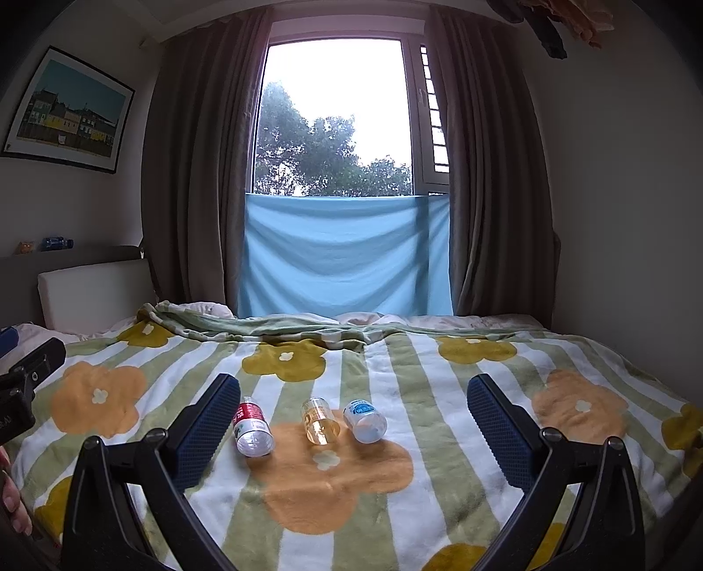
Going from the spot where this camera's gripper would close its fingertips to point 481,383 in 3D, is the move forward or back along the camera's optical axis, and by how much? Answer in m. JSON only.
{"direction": "back", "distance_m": 0.029}

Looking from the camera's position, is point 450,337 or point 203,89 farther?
point 203,89

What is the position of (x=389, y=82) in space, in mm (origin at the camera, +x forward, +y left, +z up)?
(1175, -223, 1254)

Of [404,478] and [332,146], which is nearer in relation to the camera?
[404,478]

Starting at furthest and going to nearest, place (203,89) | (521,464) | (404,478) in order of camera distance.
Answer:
(203,89)
(404,478)
(521,464)

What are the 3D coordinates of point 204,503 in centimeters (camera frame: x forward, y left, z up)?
(25.4, 20.5, -28.4)

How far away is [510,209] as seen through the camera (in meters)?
1.09

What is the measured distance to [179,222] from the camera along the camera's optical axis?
106.8cm

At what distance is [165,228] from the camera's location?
42.35 inches

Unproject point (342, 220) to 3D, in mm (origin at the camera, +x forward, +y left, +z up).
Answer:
(1292, 43, 393)

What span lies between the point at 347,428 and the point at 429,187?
1.22 meters

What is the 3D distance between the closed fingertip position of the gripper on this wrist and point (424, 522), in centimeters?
29.0

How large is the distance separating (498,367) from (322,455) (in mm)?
482

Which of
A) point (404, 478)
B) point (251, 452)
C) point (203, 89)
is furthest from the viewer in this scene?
point (203, 89)

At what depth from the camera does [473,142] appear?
1024mm

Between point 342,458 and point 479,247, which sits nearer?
point 342,458

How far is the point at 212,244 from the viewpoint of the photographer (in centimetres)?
107.5

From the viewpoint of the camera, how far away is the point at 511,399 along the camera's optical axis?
1.657 feet

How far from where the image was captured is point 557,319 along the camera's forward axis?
3.518 ft

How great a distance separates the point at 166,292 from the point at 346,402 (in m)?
1.10

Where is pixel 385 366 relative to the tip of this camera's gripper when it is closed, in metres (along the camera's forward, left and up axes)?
(0.577, -0.092, -0.141)

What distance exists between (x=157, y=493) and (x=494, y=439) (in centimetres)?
11.3

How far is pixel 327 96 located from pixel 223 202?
0.82 m

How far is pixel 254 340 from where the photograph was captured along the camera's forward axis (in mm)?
869

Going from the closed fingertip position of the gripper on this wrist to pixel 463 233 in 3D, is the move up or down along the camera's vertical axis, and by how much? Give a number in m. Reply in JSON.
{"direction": "up", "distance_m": 0.345}

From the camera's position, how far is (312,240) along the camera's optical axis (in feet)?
4.27

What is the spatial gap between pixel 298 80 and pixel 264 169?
1.986 ft
